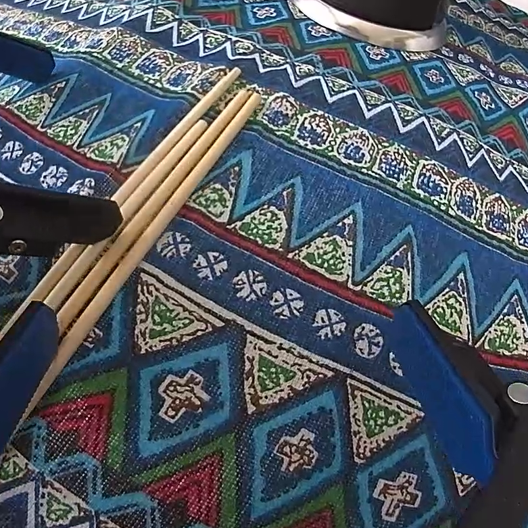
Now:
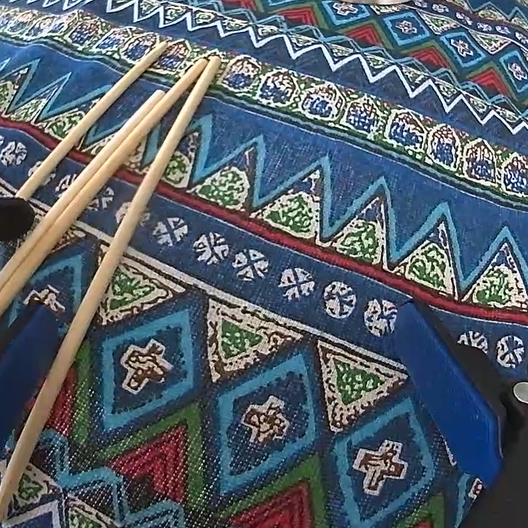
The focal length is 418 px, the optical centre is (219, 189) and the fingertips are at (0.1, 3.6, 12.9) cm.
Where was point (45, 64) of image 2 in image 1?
[83, 79]
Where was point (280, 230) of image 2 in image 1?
[315, 271]
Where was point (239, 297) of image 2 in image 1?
[275, 334]
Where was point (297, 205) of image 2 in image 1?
[331, 248]
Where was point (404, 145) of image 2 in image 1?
[430, 196]
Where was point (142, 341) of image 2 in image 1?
[180, 371]
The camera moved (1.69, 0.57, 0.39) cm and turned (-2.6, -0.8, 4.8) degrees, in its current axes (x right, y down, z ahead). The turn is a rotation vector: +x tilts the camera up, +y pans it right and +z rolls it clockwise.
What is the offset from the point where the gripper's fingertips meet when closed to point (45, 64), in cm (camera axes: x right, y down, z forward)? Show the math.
Match in image 1: (83, 79)
Lens distortion: too large to triangulate
Depth by eye ≈ 19.1 cm
Right of the camera ≈ -8.8 cm
Down from the camera ≈ -6.3 cm
From the fingertips = (right, down, depth) - fingertips = (-8.8, -6.3, 19.1) - (0.1, 3.6, 12.9) = (-8.9, -9.9, 6.2) cm
Is that point where the fingertips would close? no
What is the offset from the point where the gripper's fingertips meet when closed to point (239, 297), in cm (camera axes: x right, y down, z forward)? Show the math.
Match in image 1: (275, 334)
Lens distortion: small
With the camera's turn undone = (275, 334) rotated by (2.6, 0.8, -4.8) degrees = (291, 308)
Disparity in x = 291 - 239 = 52 px
Pixels from centre = 291 - 219 = 72 px
Depth = (focal length * move right - pixels from centre * move ahead) / disparity = (418 * 1.69 - 72 * 0.39) / 52 = (706.42 - 28.08) / 52 = 678.34 / 52 = 13.0 cm
Right of the camera = (x - centre x) * depth / focal length = (239 - 219) * 13.0 / 418 = 0.6 cm
Down from the camera = (y - centre y) * depth / focal length = (297 - 189) * 13.0 / 418 = 3.4 cm
From the fingertips = (right, down, depth) - fingertips = (0.6, 3.4, 13.0) - (0.1, 3.6, 12.9) = (0.5, -0.2, 0.1) cm
Is that point where the fingertips would close? yes
